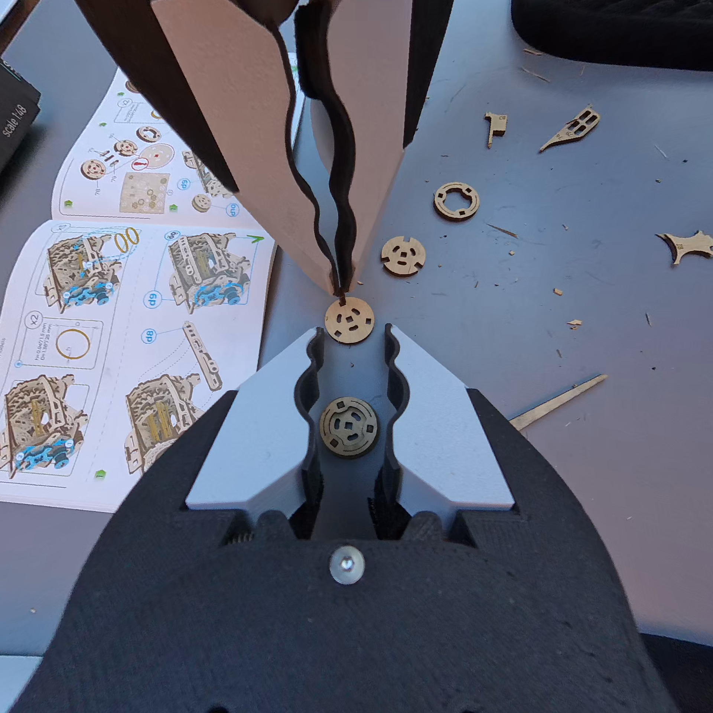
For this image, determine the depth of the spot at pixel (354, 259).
12.8 cm.

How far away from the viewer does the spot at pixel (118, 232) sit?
17.4 cm.

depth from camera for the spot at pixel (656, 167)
17.7 cm.

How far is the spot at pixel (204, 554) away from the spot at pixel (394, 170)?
12.3 cm.

